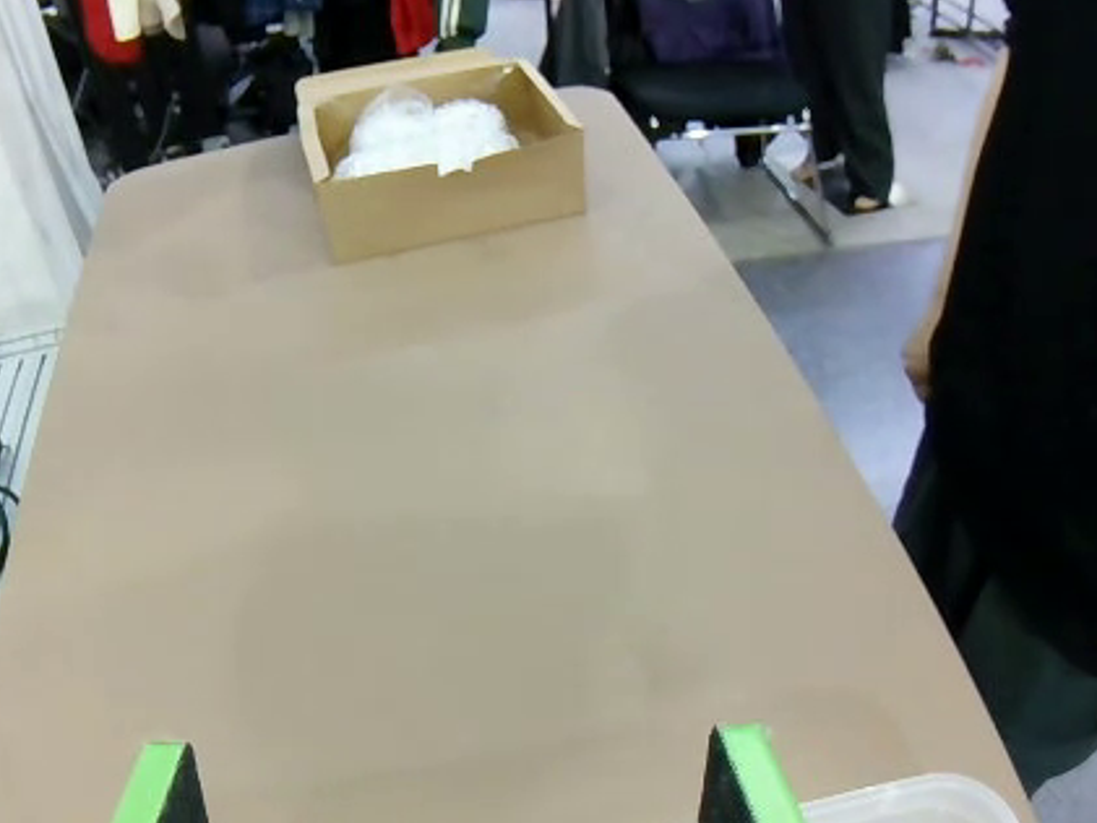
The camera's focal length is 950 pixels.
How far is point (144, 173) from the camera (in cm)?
103.9
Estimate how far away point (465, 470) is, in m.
0.644
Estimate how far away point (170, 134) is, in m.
2.831
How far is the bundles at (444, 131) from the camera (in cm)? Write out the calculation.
Physical span ≈ 14.6 cm
Endpoints: (354, 134), (510, 129)
Span in pixels = √((510 − 354)² + (134 − 129)²) = 156 px
Depth = focal length × physical span ÷ span in pixels = 950 × 14.6 ÷ 156 = 88.9 cm
